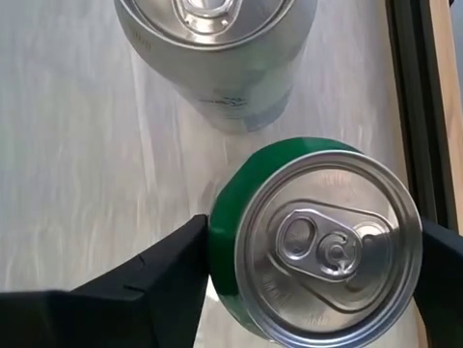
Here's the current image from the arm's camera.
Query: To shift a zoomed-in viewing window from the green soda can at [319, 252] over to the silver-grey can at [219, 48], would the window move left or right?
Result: left
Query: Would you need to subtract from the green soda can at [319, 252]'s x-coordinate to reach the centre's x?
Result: yes
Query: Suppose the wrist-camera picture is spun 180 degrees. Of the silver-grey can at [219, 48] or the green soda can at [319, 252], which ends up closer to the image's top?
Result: the green soda can
